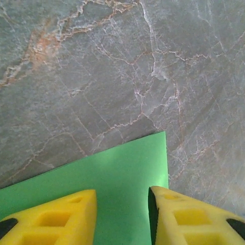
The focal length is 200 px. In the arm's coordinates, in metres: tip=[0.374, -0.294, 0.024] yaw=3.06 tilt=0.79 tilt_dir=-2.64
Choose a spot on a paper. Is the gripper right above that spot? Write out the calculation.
Paper: pixel (111, 169)
Where the gripper would land: (110, 191)
Gap right in the picture ≈ 0.001 m
Gap up in the picture ≈ 0.012 m
Picture right, in the arm's axes = (cos(yaw), sin(yaw)) = (cos(3.06), sin(3.06)) = (-0.997, 0.082)
Picture up, in the arm's axes = (-sin(yaw), cos(yaw)) = (-0.082, -0.997)
Move = gap right × picture right + gap up × picture up = 0.001 × (-0.997, 0.082) + 0.012 × (-0.082, -0.997) = (-0.002, -0.012) m
New position = tip + move = (0.374, -0.294) + (-0.002, -0.012) = (0.372, -0.306) m
Distance to move = √((-0.002)² + (-0.012)²) = 0.012 m
Lined up (within 0.02 m)? 0.012 < 0.02, so yes
